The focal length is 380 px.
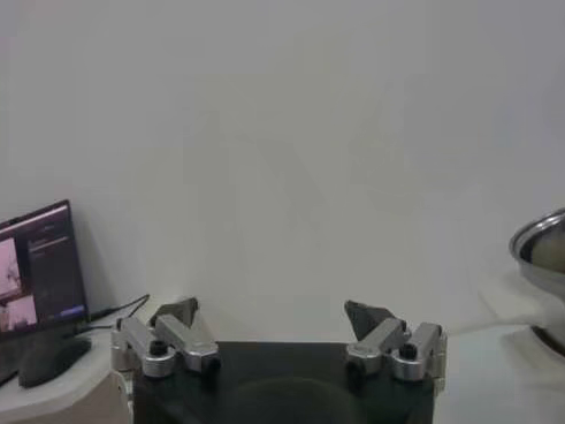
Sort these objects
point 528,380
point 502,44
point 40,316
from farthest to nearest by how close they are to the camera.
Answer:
point 40,316 > point 502,44 > point 528,380

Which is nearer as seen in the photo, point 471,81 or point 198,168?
point 471,81

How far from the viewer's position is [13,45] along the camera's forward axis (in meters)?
0.742

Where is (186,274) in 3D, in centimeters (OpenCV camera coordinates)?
(-18.9, 12.4, 73.6)

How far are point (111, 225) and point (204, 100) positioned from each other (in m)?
0.315

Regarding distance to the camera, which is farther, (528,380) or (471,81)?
(471,81)

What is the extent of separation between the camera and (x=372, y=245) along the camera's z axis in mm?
681

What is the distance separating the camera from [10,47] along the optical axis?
743 millimetres

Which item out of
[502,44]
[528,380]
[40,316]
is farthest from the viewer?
[40,316]

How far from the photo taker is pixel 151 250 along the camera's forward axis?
74.2 centimetres

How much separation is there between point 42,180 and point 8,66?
0.246 m

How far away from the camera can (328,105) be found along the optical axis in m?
0.666

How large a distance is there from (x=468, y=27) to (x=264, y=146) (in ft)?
1.253

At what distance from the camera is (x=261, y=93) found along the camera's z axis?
26.79 inches

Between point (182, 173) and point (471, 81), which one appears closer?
point (471, 81)

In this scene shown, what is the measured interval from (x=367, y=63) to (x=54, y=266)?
715 millimetres

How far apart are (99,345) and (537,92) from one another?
2.608ft

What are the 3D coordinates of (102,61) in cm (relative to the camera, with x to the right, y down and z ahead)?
(-35.2, -29.4, 71.8)

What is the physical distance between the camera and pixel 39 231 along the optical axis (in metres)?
0.752

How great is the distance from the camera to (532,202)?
25.08 inches

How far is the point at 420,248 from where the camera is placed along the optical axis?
2.198 ft

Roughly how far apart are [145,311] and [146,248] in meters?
0.128

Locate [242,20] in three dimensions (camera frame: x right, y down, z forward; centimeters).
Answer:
(-7.3, -34.1, 67.1)
